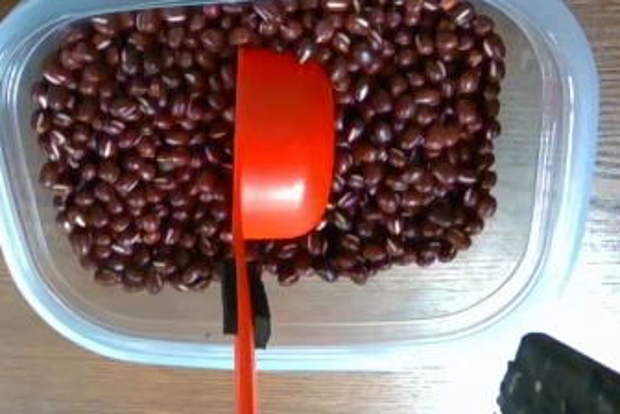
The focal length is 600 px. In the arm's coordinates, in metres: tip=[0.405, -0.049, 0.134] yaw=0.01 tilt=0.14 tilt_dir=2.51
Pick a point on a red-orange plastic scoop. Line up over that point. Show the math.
Red-orange plastic scoop: at (283, 143)
Spot straight below the gripper: (258, 173)
Gap right in the picture ≈ 0.007 m
Gap up in the picture ≈ 0.007 m
Picture right, in the arm's axes = (cos(yaw), sin(yaw)) = (cos(0.01), sin(0.01)) = (1.000, 0.010)
Picture up, in the arm's axes = (-sin(yaw), cos(yaw)) = (-0.010, 1.000)
Move = gap right × picture right + gap up × picture up = 0.007 × (1.000, 0.010) + 0.007 × (-0.010, 1.000) = (0.007, 0.007) m
New position = tip + move = (0.405, -0.049) + (0.007, 0.007) = (0.412, -0.042) m
Length of the move = √(0.007² + 0.007²) = 0.010 m
Lined up before the move (within 0.02 m)? 0.010 < 0.02, so yes
